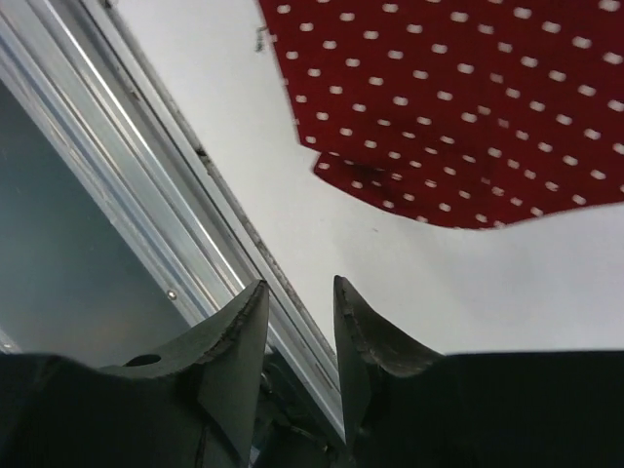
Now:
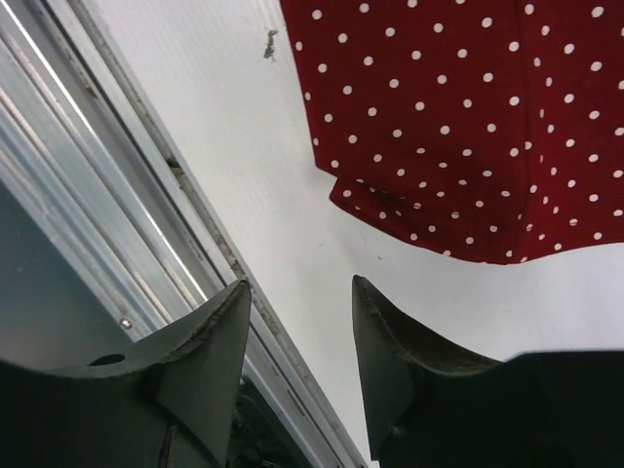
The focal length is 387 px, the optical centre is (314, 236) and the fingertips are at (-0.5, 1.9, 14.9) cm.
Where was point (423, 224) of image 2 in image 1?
[399, 193]
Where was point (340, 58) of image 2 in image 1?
[307, 44]
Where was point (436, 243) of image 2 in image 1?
[412, 210]
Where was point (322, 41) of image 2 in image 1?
[290, 31]
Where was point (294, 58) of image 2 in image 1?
[273, 49]
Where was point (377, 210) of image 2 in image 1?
[353, 180]
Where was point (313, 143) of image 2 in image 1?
[294, 123]
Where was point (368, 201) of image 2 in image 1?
[345, 172]
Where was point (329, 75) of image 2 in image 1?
[299, 61]
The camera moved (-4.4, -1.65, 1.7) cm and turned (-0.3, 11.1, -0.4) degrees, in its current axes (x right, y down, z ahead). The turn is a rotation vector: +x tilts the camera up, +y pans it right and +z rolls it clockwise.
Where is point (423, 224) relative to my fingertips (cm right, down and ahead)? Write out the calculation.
Same point in image 1: (399, 193)
Lens distortion: small
Corrected for the turn = (399, 193) rotated by (0.3, -11.1, 0.4) degrees = (323, 192)
Parallax in x = 323 − 423 = -100 px
Pixels from centre = 323 − 314 = 9 px
Depth = (focal length × move right − pixels from centre × move ahead) ÷ parallax = (387 × (-4.4) − 9 × 1.7) ÷ (-100) = (-1702.8 − 15.3) ÷ (-100) = -1718.1 ÷ (-100) = 17.2 cm
Right of the camera = (x − centre x) × depth ÷ focal length = (423 − 314) × 17.2 ÷ 387 = 4.8 cm
Down from the camera = (y − centre y) × depth ÷ focal length = (224 − 236) × 17.2 ÷ 387 = -0.5 cm
Offset = (right, down, depth) − fingertips = (4.8, -0.5, 17.2) − (-0.5, 1.9, 14.9) = (5.3, -2.4, 2.3) cm
Between the fingers? no
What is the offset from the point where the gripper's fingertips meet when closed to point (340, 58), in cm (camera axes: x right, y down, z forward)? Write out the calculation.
Same point in image 1: (307, 44)
Lens distortion: small
Corrected for the turn = (307, 44) rotated by (0.3, -11.1, 0.4) degrees = (232, 37)
Parallax in x = 232 − 340 = -108 px
Pixels from centre = 232 − 314 = -82 px
Depth = (focal length × move right − pixels from centre × move ahead) ÷ parallax = (387 × (-4.4) − (-82) × 1.7) ÷ (-108) = (-1702.8 − (-139.4)) ÷ (-108) = -1563.4 ÷ (-108) = 14.5 cm
Right of the camera = (x − centre x) × depth ÷ focal length = (340 − 314) × 14.5 ÷ 387 = 1.0 cm
Down from the camera = (y − centre y) × depth ÷ focal length = (58 − 236) × 14.5 ÷ 387 = -6.7 cm
Offset = (right, down, depth) − fingertips = (1.0, -6.7, 14.5) − (-0.5, 1.9, 14.9) = (1.5, -8.6, -0.4) cm
Between the fingers? no
